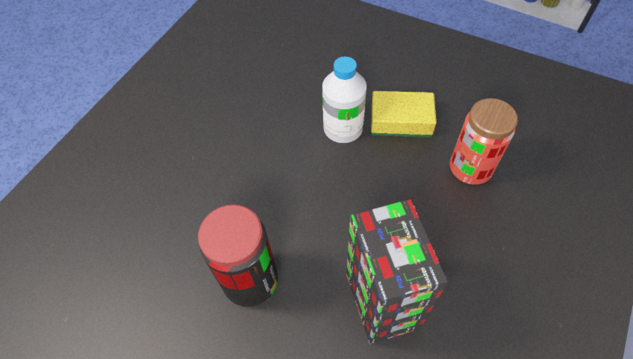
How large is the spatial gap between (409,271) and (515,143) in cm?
37.7

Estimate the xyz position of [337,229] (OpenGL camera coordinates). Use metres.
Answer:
(0.029, -0.068, -0.652)

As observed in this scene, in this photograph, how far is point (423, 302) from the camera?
0.47 m

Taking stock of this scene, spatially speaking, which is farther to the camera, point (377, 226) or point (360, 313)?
point (360, 313)

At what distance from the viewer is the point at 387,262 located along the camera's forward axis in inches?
17.57

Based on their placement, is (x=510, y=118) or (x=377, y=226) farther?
(x=510, y=118)

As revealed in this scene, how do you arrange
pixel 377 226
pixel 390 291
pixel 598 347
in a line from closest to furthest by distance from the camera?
1. pixel 390 291
2. pixel 377 226
3. pixel 598 347

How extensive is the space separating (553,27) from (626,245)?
1457mm

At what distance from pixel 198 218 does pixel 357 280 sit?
0.26 metres

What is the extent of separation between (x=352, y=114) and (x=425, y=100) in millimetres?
126

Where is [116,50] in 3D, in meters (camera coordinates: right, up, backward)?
(-0.768, 0.495, -1.827)

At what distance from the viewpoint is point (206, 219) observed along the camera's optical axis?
0.50m

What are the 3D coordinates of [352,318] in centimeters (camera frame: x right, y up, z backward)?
(4.5, -17.2, -58.7)

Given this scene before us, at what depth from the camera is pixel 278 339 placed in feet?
1.89

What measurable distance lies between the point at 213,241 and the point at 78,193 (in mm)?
322

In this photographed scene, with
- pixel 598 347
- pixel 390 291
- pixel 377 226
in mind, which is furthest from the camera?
pixel 598 347

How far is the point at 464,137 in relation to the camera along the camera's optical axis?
62.0 cm

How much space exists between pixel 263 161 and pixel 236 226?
23.2 cm

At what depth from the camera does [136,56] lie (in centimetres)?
180.6

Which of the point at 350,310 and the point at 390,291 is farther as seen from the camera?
the point at 350,310

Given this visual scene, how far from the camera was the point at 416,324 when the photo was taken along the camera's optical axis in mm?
549

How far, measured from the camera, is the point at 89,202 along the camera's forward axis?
2.253ft

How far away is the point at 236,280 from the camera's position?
0.51m
